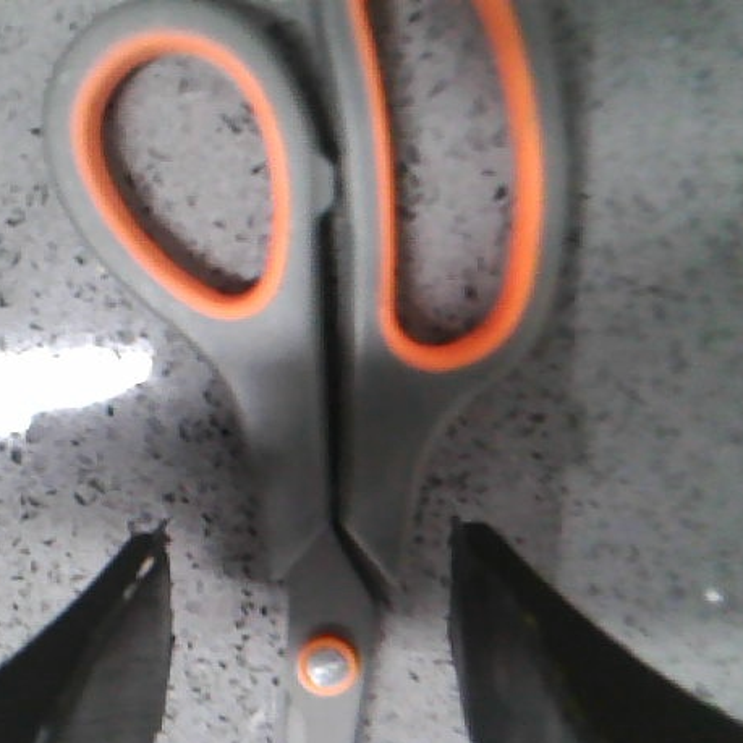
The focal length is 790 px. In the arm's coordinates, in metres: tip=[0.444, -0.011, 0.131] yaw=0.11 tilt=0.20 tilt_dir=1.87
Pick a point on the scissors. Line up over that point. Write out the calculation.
Scissors: pixel (343, 397)
Spot straight below the gripper: (315, 550)
Error right in the image ≈ 0.006 m
Error up in the image ≈ 0.027 m
Image right, in the arm's axes = (cos(yaw), sin(yaw)) = (cos(0.11), sin(0.11)) = (0.994, 0.110)
Image up, in the arm's axes = (-sin(yaw), cos(yaw)) = (-0.110, 0.994)
Move = error right × image right + error up × image up = 0.006 × (0.994, 0.110) + 0.027 × (-0.110, 0.994) = (0.003, 0.027) m
Goal = tip + move = (0.444, -0.011) + (0.003, 0.027) = (0.447, 0.016) m
Distance to move = √(0.003² + 0.027²) = 0.027 m
Lined up to begin with (within 0.02 m)? 0.027 ≥ 0.02, so no
